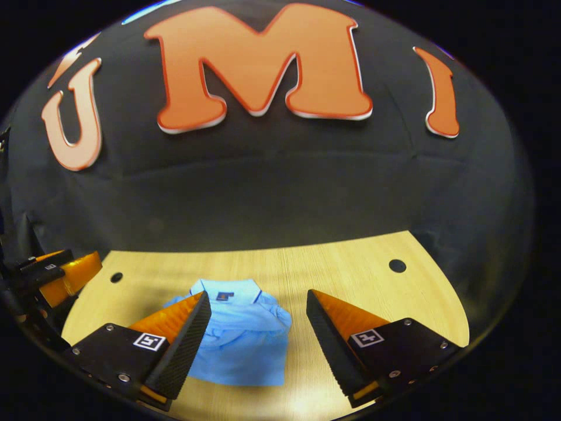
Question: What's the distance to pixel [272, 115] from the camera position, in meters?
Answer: Close to 0.264 meters.

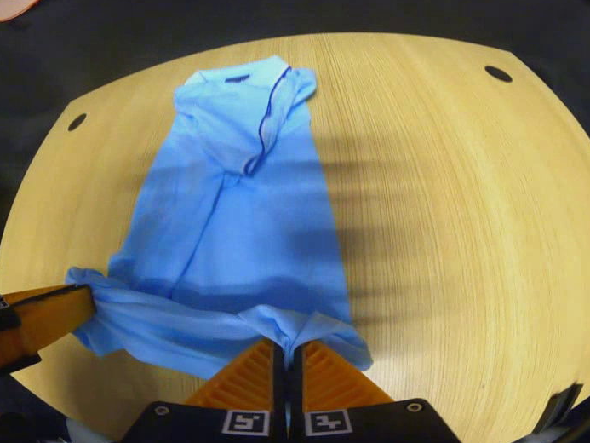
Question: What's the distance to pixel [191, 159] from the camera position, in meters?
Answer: Close to 0.284 meters.

